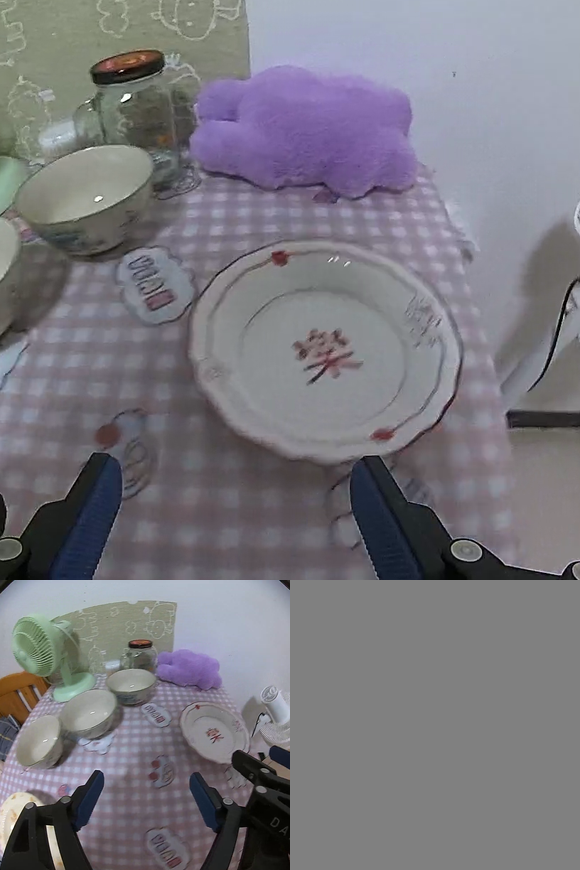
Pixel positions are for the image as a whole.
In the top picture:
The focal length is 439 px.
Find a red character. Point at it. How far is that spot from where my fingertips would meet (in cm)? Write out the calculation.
Where the fingertips would meet: pixel (238, 472), depth ≈ 12.9 cm
Red character: pixel (324, 349), depth ≈ 30.0 cm
Forward = object depth - fingertip depth = 30.0 - 12.9 = 17.1 cm
Right of the fingertips ≈ 6.1 cm
Down from the fingertips ≈ -3.9 cm
Distance = √(forward² + right² + down²) = √(17.1² + 6.1² + (-3.9)²) = 18.6 cm
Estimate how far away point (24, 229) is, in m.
0.42
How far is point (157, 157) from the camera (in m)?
0.40
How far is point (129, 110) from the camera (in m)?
0.36
